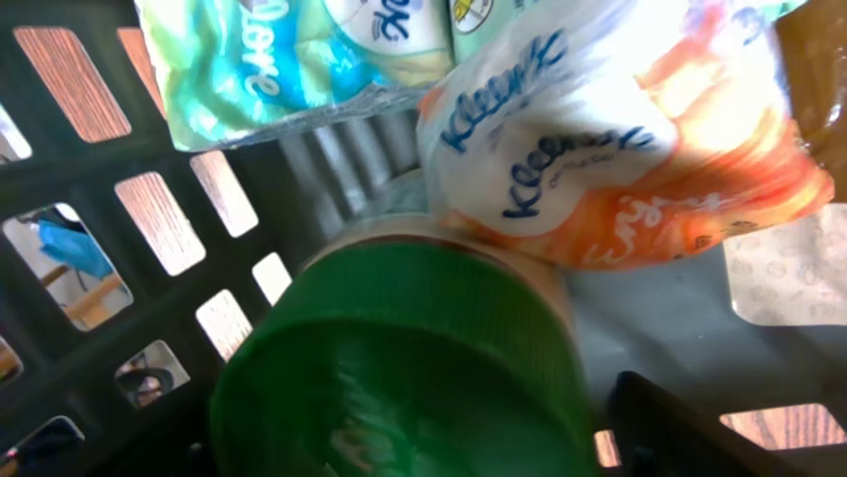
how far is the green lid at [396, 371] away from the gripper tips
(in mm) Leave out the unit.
34
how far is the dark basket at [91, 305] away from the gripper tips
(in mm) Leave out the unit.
73
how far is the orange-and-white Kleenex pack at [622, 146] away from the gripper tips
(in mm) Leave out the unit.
65
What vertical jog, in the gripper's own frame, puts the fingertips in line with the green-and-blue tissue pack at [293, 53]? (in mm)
up 67
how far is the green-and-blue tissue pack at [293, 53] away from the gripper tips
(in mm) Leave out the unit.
82
